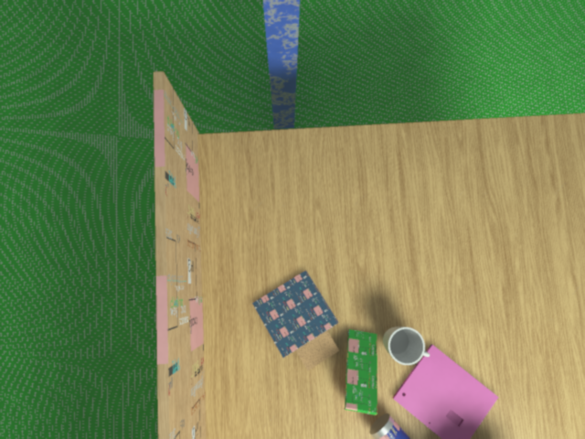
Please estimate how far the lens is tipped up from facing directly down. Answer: 9 deg
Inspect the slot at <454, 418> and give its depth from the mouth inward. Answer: 11mm
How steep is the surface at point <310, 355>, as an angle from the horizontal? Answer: 0 deg
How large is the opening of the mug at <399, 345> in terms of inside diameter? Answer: 81mm
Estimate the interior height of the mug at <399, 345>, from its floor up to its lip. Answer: 97mm
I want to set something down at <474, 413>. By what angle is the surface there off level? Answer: 0 deg
